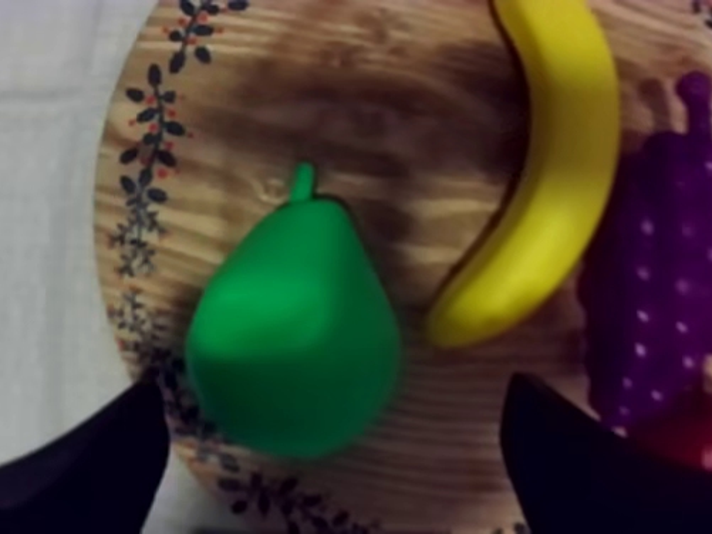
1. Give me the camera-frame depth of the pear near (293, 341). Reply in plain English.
Around 5.4 inches.
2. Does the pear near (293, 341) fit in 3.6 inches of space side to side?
Yes
